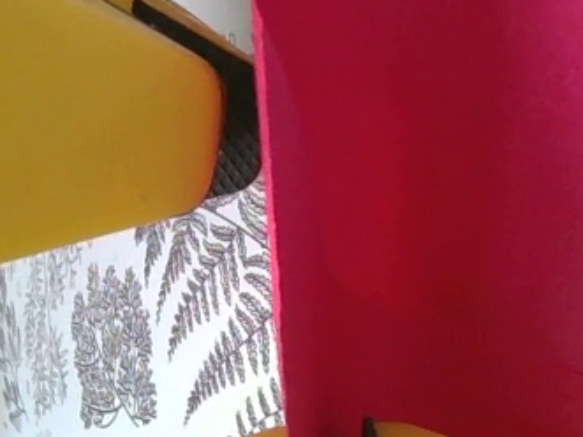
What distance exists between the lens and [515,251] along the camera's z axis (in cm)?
9.1

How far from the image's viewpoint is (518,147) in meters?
0.09

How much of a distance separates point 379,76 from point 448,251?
28mm

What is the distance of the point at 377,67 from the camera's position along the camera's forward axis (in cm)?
10.1

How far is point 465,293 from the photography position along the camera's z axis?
0.10 meters

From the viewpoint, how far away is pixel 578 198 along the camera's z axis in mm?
86

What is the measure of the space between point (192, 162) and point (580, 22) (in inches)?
2.14

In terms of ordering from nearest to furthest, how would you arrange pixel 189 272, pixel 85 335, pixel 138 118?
pixel 138 118 < pixel 189 272 < pixel 85 335

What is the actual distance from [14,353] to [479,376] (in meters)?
0.26

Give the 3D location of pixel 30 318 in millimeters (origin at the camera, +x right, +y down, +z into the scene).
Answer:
(-107, 41, 292)

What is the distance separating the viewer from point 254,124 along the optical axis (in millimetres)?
89

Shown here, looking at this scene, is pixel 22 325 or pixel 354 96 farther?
pixel 22 325

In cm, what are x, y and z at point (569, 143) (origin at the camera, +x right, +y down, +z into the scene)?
(3.6, -1.0, 8.6)

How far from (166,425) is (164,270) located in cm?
4.0

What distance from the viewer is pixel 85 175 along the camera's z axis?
0.06 metres

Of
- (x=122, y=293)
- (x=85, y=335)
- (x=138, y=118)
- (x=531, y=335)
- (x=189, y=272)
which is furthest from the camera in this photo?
(x=85, y=335)

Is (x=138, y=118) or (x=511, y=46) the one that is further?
(x=511, y=46)

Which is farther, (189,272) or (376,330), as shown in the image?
(189,272)

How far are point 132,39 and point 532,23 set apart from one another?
5.5 centimetres

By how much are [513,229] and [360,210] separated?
0.90 inches

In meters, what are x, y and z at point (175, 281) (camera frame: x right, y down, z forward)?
(-0.030, 0.016, 0.184)

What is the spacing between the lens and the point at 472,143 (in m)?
0.10

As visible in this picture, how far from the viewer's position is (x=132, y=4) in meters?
0.09
